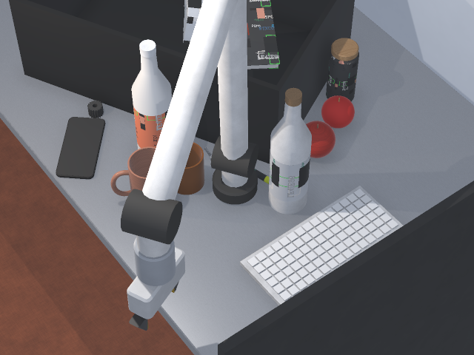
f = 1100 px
distance from camera to the bottle at (289, 157) ... 7 ft.
farther from camera (the spot at pixel (198, 81) vs the spot at pixel (395, 123)) ... The spot at pixel (395, 123).
the keyboard at (320, 245) distance to camera ... 7 ft.
Euclidean distance the bottle at (289, 157) to the jar at (342, 69) ... 1 ft.
